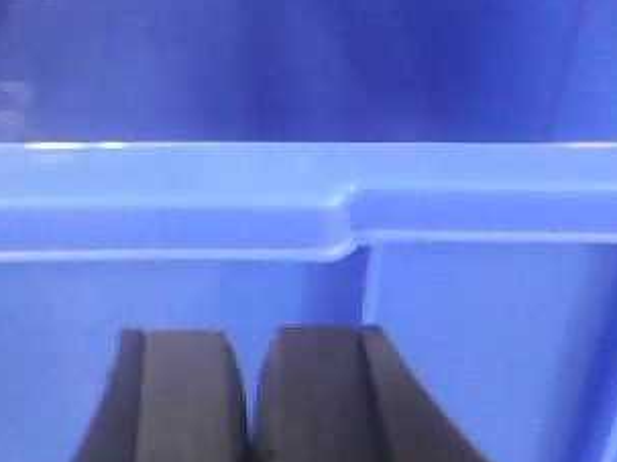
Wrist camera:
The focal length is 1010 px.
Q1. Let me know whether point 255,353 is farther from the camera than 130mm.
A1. yes

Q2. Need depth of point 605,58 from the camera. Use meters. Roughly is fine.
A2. Its depth is about 0.32m.

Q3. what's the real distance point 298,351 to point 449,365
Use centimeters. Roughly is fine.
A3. About 16cm, straight-line.

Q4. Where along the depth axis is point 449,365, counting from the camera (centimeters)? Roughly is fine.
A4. Close to 26cm.

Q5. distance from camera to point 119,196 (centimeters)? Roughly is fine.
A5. I'd estimate 21cm.

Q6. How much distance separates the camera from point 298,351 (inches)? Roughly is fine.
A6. It's roughly 4in from the lens.

